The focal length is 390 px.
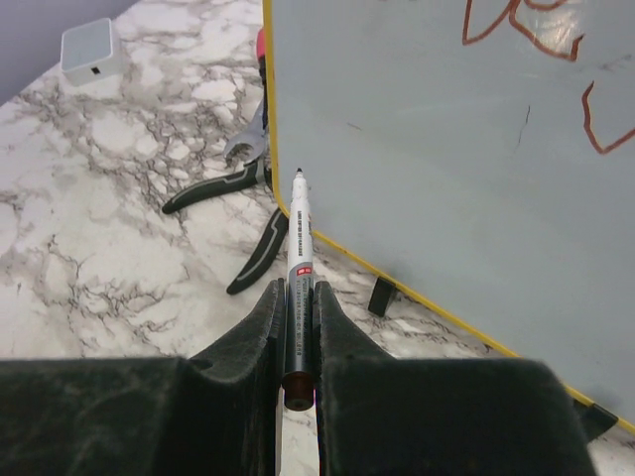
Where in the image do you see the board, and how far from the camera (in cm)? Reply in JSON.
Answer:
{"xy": [427, 150], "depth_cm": 20.4}

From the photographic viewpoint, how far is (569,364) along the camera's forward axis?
0.712 ft

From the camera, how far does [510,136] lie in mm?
172

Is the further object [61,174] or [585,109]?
[61,174]

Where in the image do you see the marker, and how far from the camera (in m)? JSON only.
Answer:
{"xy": [298, 228], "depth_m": 0.169}

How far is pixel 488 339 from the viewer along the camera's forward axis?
248mm

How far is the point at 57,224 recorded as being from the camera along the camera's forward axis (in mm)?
379

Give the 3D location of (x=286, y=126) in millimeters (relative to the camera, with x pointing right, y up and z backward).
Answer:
(-24, 78, -266)

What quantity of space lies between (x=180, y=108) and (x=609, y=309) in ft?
1.443

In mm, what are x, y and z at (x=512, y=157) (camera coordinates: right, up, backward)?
(88, 38, -177)

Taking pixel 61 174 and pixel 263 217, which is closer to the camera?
pixel 263 217

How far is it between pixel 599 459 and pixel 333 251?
8.52 inches

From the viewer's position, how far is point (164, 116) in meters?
0.444

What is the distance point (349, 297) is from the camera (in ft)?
0.979

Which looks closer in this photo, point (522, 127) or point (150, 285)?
point (522, 127)

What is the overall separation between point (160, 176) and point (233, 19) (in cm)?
28.1

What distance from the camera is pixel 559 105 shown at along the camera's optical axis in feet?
0.503

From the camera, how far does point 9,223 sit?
0.389m

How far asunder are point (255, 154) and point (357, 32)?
8.08 inches
